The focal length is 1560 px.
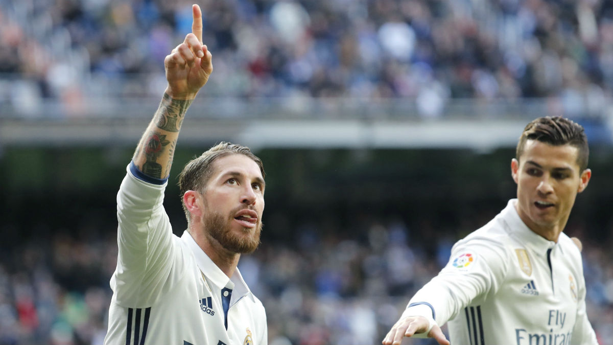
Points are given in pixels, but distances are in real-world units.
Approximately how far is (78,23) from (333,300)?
811 cm

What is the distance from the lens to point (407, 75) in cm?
3256

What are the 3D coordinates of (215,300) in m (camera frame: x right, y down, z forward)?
(-0.40, 0.56, 6.82)

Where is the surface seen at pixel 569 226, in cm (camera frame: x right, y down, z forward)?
(632, 130, 3750)

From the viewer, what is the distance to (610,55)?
1377 inches

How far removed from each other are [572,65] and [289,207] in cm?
735

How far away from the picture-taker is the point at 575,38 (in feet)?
121

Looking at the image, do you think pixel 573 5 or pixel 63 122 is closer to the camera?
pixel 63 122

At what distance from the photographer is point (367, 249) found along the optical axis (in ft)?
104

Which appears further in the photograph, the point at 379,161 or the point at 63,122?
the point at 379,161

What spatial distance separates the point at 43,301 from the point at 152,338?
19.3m

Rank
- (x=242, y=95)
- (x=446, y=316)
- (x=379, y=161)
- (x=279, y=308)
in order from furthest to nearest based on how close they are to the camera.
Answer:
1. (x=379, y=161)
2. (x=242, y=95)
3. (x=279, y=308)
4. (x=446, y=316)

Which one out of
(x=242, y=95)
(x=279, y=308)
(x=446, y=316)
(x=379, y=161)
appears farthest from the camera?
(x=379, y=161)

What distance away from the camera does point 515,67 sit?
34.7 meters

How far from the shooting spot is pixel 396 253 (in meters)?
31.3

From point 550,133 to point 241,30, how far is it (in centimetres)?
2495

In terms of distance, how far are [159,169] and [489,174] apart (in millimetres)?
32060

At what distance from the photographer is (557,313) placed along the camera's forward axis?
825cm

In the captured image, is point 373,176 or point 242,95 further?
point 373,176

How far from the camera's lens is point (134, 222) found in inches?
229

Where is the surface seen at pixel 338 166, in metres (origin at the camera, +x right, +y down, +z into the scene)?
(0.75, -0.14, 35.91)

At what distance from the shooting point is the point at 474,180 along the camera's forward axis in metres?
38.2

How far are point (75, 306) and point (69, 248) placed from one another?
16.1 feet
